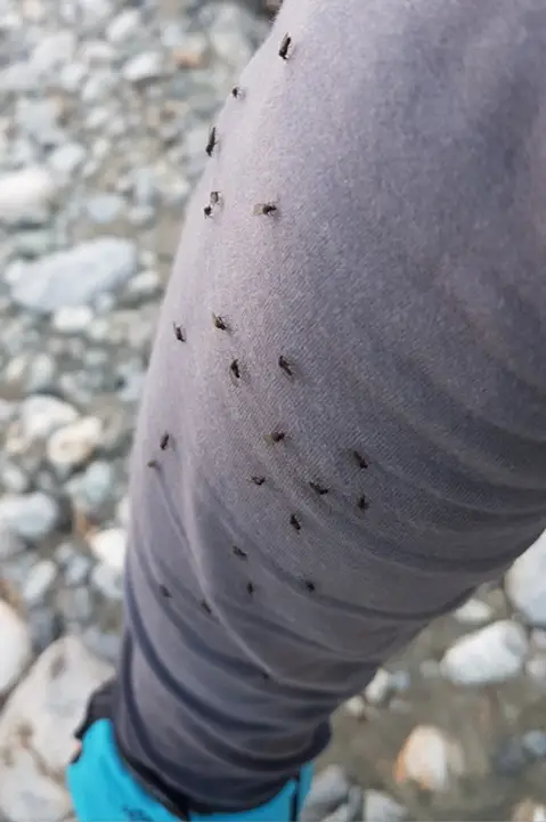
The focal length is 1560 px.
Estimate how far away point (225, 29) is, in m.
1.685
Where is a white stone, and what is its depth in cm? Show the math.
Location: (74, 275)
Edge pixels: (13, 298), (135, 252)
Apparent size = sqrt((135 - 13)**2 + (298 - 252)**2) = 130 px
Physical size ~ 12.0 cm
Distance from the camera = focal length * physical size / apparent size = 1560 * 12.0 / 130 = 144.0 cm
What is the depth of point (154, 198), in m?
1.512
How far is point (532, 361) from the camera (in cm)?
72.7
